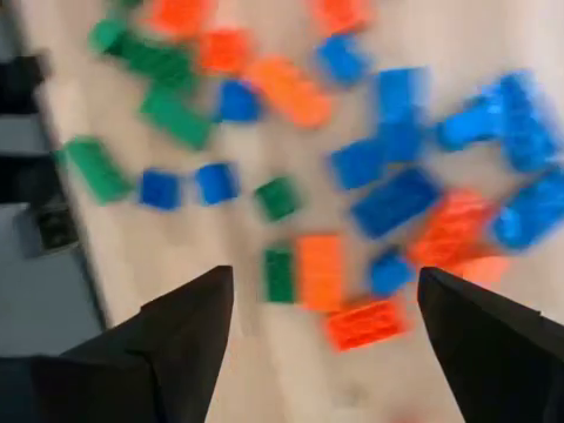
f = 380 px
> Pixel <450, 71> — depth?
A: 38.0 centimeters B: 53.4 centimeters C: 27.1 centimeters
C
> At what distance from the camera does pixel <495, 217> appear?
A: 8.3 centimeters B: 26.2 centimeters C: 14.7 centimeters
B
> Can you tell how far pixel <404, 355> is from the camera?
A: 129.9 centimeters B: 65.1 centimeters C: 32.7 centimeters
C
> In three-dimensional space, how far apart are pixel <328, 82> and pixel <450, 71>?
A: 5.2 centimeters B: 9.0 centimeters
B
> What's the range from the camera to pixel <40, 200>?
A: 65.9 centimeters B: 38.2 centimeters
B
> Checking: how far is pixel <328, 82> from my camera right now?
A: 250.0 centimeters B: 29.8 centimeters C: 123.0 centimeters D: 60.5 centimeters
B
